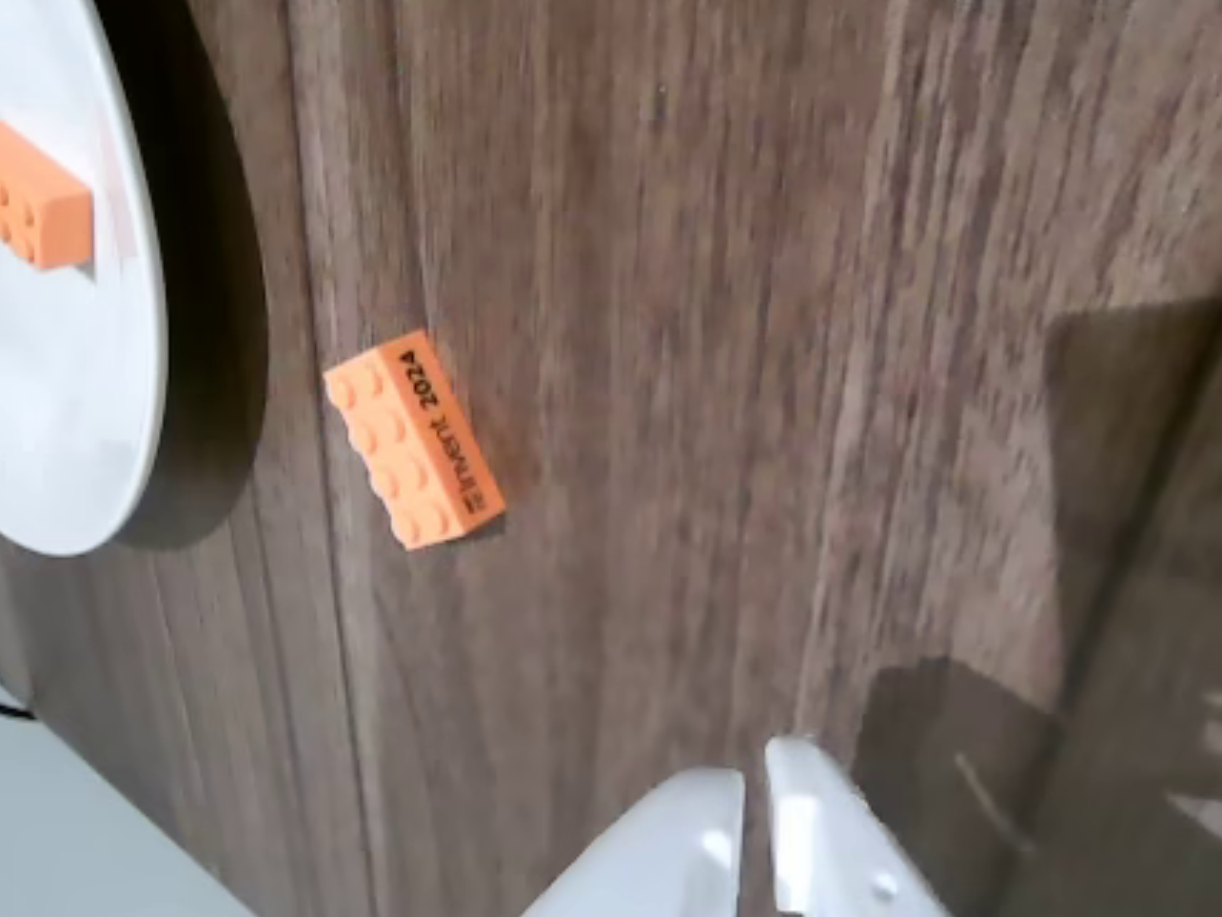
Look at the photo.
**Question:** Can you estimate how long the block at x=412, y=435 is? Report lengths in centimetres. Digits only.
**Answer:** 3.4

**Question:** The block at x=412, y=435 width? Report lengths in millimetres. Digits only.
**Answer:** 19

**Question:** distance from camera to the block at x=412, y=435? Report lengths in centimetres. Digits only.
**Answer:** 16.3

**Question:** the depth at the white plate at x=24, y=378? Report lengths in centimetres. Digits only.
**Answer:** 25.5

